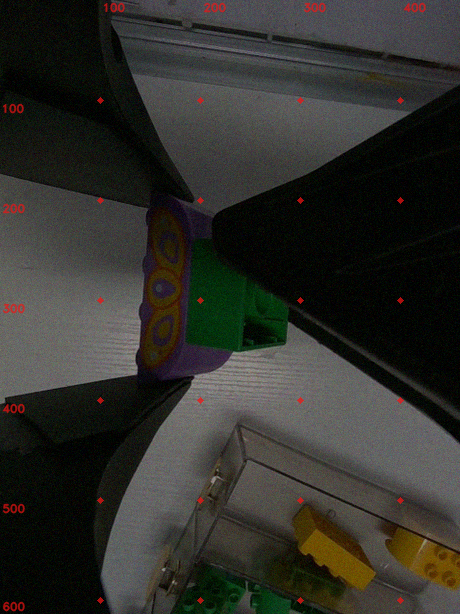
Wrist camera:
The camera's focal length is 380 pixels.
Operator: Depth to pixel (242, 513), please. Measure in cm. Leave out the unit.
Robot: 32.0
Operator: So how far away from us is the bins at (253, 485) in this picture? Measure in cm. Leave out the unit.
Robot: 31.9
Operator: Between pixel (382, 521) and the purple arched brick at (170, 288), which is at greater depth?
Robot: pixel (382, 521)
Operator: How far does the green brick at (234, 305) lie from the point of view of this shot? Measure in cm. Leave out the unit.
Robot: 10.6
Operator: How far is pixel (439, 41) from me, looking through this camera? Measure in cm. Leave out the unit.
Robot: 29.7
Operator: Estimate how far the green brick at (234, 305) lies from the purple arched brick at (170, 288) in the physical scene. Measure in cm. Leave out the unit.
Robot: 2.3
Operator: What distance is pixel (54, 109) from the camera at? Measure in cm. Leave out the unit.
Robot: 7.2
